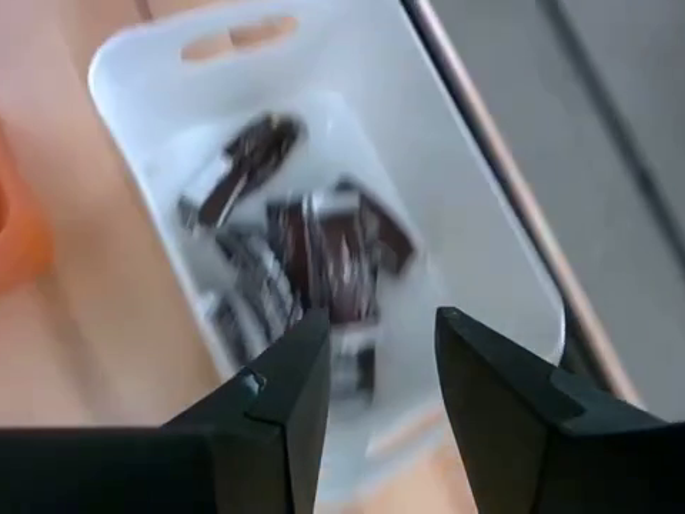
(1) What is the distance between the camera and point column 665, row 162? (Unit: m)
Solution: 1.442 m
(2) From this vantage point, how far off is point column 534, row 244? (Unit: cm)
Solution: 27.6 cm
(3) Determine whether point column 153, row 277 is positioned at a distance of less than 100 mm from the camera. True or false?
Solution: false
